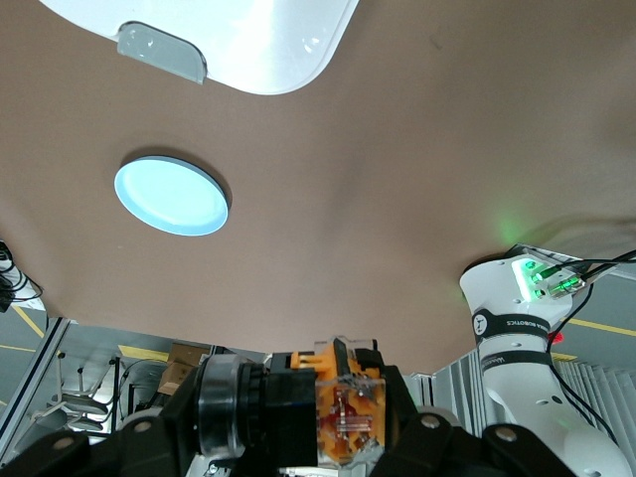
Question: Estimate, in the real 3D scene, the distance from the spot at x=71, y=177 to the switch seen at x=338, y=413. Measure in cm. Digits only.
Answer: 68.3

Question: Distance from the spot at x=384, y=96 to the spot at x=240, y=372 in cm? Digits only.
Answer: 42.4

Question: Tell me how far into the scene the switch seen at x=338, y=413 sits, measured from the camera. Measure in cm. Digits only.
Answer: 13.0

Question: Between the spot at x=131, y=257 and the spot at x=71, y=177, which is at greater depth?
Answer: spot at x=131, y=257

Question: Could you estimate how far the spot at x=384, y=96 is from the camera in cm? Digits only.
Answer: 47.9

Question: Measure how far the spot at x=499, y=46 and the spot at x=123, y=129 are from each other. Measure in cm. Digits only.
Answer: 50.0

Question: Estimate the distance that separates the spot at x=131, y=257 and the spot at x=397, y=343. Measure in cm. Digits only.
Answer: 73.3

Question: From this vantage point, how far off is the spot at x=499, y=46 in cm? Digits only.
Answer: 41.9

